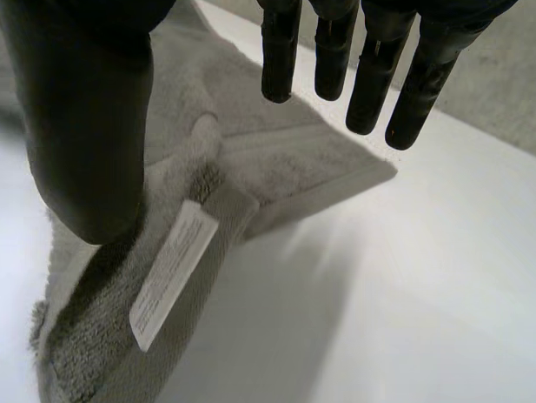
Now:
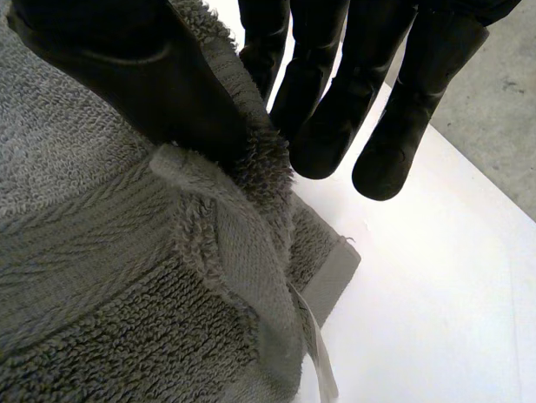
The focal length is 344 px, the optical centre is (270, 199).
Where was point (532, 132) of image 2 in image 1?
[513, 90]
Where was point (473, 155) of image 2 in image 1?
[473, 120]
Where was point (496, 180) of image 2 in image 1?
[497, 134]
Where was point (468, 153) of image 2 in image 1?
[469, 120]
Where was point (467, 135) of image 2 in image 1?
[463, 106]
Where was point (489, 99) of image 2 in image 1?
[472, 75]
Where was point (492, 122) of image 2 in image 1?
[480, 91]
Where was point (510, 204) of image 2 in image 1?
[515, 149]
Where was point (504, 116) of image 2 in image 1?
[487, 84]
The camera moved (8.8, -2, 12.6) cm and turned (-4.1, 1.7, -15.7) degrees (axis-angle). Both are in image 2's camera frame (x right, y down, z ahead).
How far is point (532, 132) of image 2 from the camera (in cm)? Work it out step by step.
In image 1: (513, 90)
Lens distortion: small
Corrected for the turn = (513, 90) rotated by (4.1, -1.7, 15.7) degrees = (526, 134)
Disparity in x = 526 - 532 = -6 px, too small to triangulate
Estimated depth ≈ 47.9 cm
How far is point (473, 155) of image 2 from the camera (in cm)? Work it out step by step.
In image 1: (473, 120)
Lens distortion: small
Corrected for the turn = (473, 120) rotated by (4.1, -1.7, 15.7) degrees = (479, 152)
Disparity in x = 479 - 473 = 6 px, too small to triangulate
Estimated depth ≈ 52.6 cm
